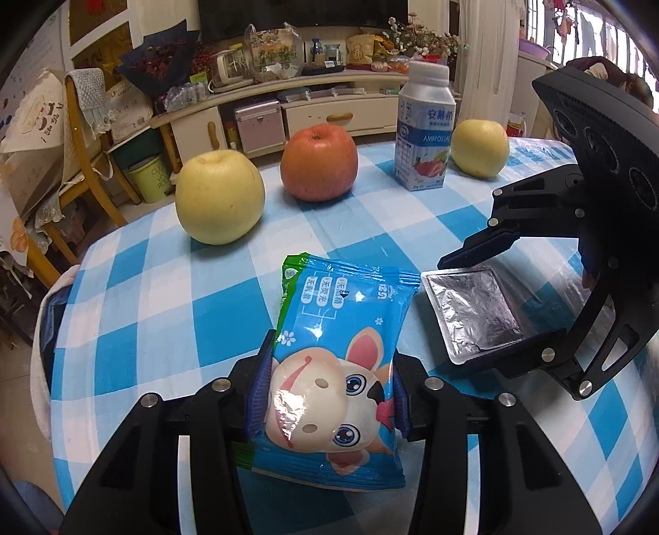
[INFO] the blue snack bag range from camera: 9.9 cm
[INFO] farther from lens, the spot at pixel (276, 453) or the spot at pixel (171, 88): the spot at pixel (171, 88)
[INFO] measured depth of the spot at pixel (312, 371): 9.5 cm
